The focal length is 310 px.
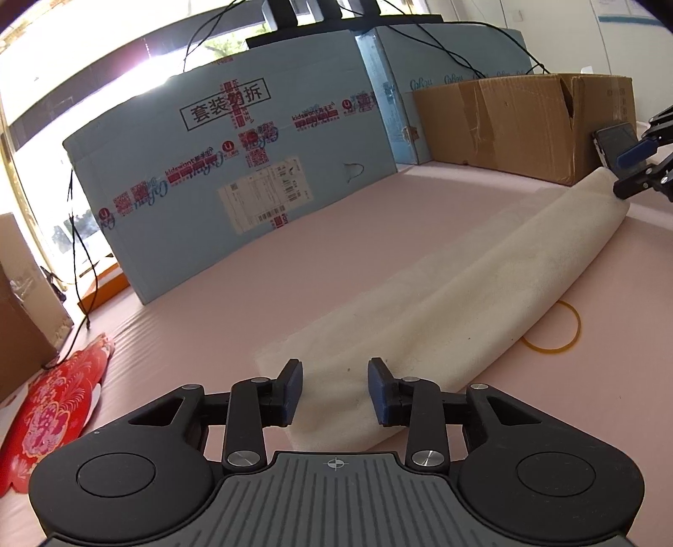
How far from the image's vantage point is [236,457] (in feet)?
0.20

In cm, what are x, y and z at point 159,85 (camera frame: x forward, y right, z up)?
(30.7, -24.2, 27.8)

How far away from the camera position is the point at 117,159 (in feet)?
1.04

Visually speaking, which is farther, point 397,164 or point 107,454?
point 397,164

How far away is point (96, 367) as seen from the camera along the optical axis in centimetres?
28.2

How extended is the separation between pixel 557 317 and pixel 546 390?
54 mm

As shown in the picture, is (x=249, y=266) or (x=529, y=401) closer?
(x=529, y=401)

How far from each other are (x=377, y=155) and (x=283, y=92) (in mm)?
189

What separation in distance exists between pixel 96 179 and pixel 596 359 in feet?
1.74

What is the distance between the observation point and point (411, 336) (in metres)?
0.17

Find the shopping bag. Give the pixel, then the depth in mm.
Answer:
[442, 303], 187 mm

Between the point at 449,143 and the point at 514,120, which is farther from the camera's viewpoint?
the point at 449,143

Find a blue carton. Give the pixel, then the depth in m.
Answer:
(236, 168), 0.403 m

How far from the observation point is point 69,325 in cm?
45.4

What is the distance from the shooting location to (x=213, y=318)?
29.6cm

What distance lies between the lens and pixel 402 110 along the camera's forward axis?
19.08 inches

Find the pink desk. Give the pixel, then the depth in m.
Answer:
(295, 253), 0.361 m

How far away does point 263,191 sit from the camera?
43.2 centimetres

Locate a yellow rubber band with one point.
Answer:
(555,328)

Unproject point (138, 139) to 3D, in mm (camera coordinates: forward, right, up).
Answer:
(322, -266, 202)

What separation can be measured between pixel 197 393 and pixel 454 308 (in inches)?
5.88
